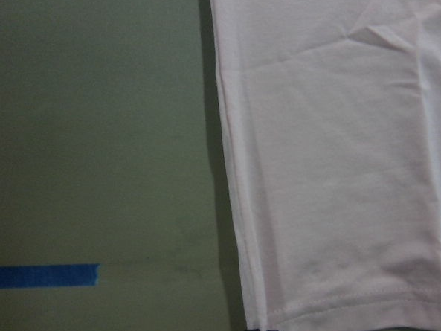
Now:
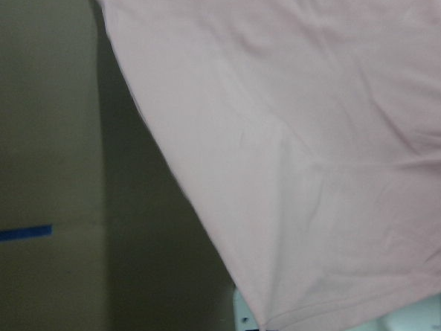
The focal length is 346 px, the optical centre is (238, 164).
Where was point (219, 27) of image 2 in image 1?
out of view
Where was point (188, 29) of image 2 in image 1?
out of view
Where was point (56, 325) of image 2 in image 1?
out of view
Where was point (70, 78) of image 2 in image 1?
out of view
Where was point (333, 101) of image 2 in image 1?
out of view
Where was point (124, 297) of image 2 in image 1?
out of view
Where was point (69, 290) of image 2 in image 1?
out of view
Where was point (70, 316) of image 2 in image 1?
out of view
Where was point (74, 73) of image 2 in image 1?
out of view
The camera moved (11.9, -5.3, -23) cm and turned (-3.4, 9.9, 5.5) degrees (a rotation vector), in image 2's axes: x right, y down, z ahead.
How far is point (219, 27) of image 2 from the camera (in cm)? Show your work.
Match in image 1: out of view, so can't triangulate
Estimated depth ≈ 40.3 cm
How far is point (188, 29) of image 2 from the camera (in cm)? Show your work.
Match in image 1: out of view, so can't triangulate
Estimated depth ≈ 39.6 cm
